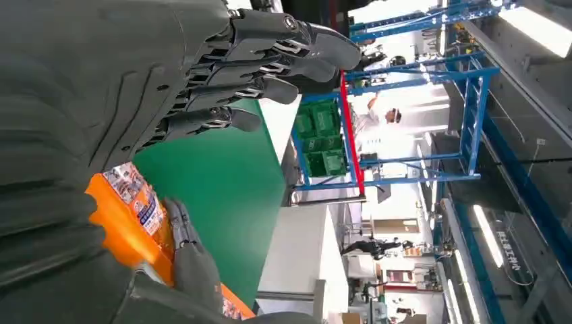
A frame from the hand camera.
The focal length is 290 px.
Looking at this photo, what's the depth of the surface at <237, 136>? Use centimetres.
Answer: 66.0
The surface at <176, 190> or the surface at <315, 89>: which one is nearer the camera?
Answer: surface at <176, 190>
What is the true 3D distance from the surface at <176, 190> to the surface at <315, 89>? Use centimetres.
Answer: 64.0
